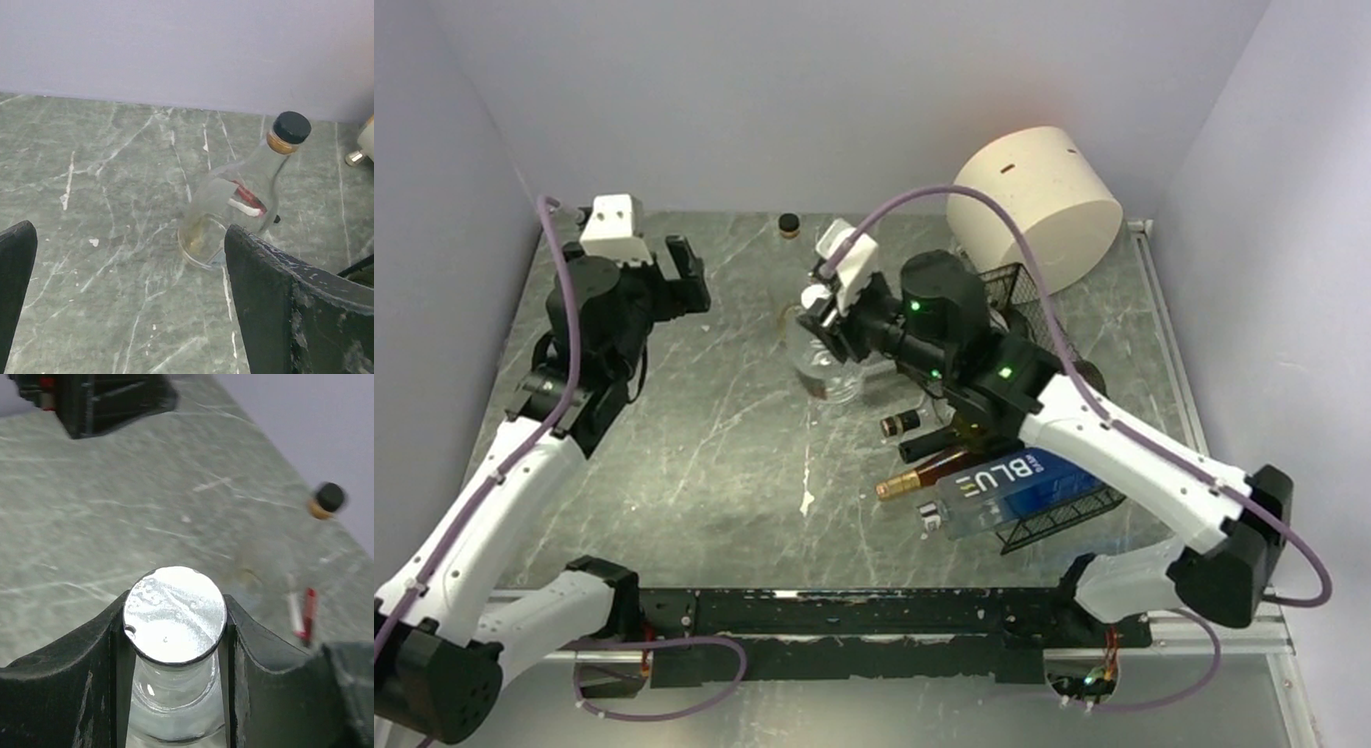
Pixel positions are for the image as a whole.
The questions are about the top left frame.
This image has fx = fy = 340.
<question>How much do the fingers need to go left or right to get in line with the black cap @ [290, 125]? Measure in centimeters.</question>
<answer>I'd say 12.3 cm right.</answer>
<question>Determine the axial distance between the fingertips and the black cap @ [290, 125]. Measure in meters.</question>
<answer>The black cap @ [290, 125]: 0.130 m.</answer>
